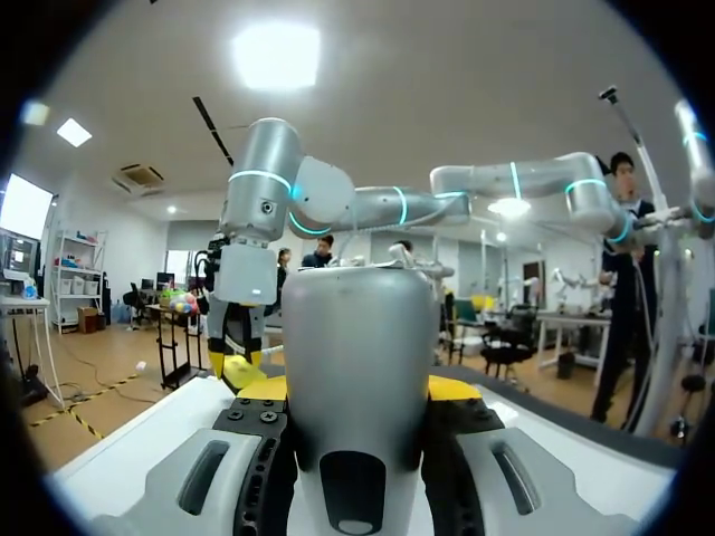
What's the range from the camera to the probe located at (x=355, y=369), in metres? 0.06 metres
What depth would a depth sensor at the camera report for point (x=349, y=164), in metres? 2.90 metres
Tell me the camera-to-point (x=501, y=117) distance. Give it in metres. 1.64 metres
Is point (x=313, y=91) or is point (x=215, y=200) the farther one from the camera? Point (x=215, y=200)
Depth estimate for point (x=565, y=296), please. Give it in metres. 2.51 metres
